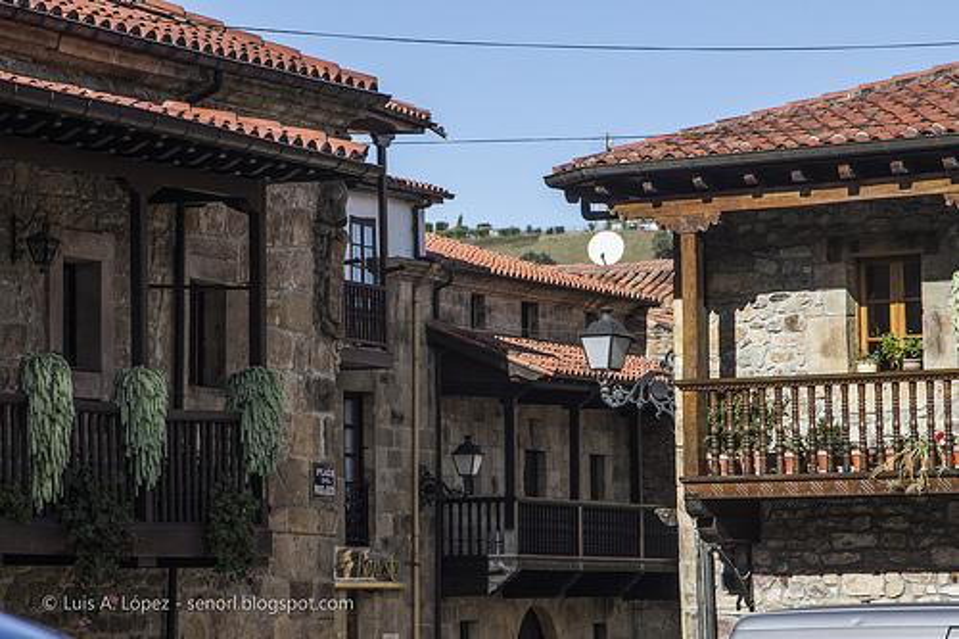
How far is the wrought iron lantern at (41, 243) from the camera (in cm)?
2100.8
